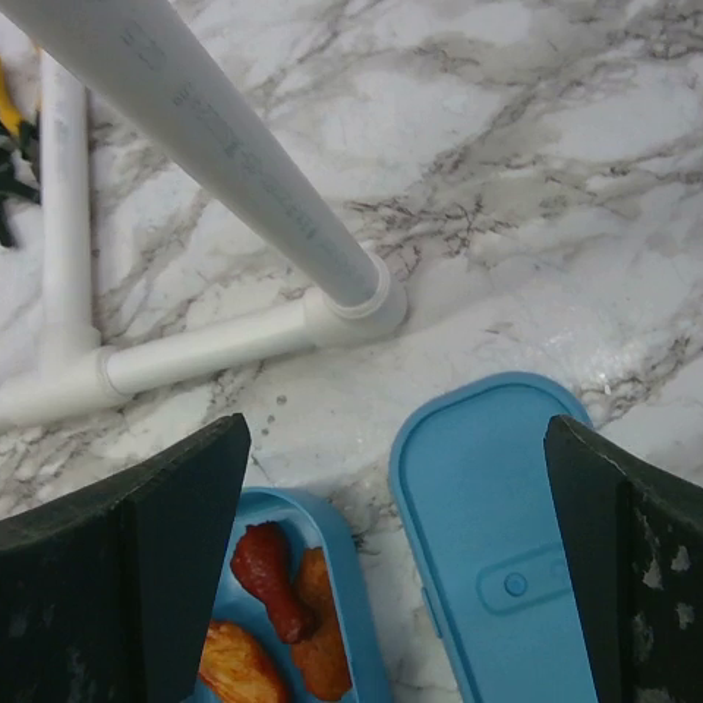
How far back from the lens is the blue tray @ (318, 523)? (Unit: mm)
251
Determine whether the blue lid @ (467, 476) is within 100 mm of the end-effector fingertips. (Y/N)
N
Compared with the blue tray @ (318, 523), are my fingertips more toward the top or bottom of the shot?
top
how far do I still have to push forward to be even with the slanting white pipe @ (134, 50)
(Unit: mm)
36
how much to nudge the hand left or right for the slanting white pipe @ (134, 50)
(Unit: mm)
49 to the left
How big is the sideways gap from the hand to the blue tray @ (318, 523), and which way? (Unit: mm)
37 to the left
